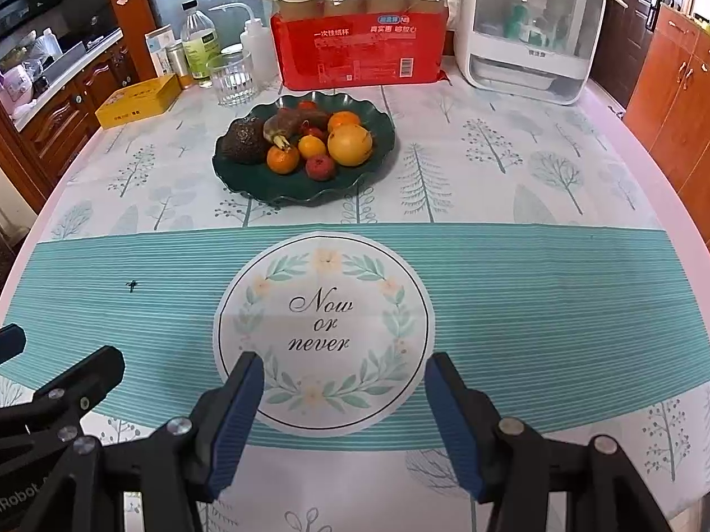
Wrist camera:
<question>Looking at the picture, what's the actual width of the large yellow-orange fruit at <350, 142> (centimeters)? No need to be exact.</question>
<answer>5 centimeters</answer>
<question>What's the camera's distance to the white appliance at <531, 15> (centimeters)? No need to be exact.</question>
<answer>40 centimeters</answer>
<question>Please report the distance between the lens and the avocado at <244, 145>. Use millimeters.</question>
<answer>395 millimeters</answer>
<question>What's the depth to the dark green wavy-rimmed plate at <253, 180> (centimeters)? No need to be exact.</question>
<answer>41 centimeters</answer>
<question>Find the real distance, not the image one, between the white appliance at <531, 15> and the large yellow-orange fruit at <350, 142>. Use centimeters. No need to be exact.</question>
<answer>42 centimeters</answer>
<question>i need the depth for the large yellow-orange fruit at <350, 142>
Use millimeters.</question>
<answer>378 millimeters</answer>
